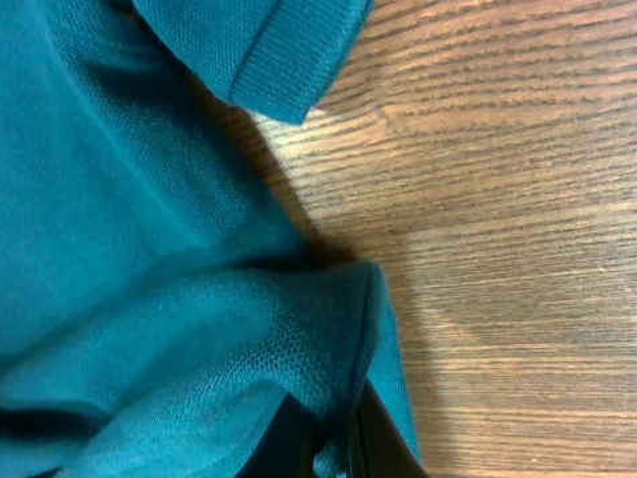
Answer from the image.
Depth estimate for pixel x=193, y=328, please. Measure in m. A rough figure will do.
0.15
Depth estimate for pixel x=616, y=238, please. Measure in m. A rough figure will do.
0.11
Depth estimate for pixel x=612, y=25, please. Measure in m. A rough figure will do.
0.09
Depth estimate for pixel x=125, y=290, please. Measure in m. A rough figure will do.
0.17
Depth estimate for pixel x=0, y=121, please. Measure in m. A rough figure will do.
0.16
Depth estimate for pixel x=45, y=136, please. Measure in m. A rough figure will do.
0.15
